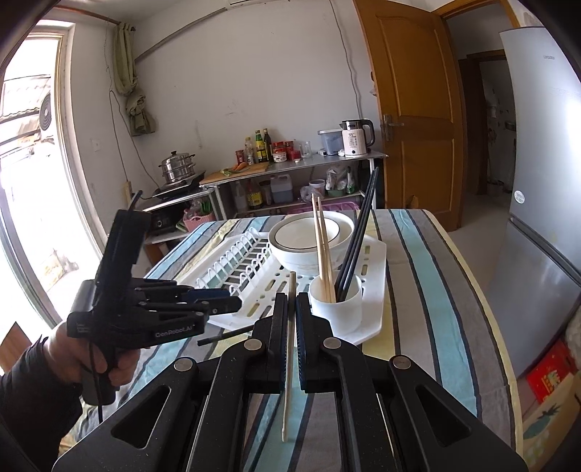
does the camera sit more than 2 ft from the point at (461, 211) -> Yes
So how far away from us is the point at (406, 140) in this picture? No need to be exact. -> 4 ft
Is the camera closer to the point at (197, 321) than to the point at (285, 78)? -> Yes
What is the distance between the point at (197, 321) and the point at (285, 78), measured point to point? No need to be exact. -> 6 ft
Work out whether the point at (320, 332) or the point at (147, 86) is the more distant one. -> The point at (147, 86)
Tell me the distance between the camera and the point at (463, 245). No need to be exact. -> 5 ft
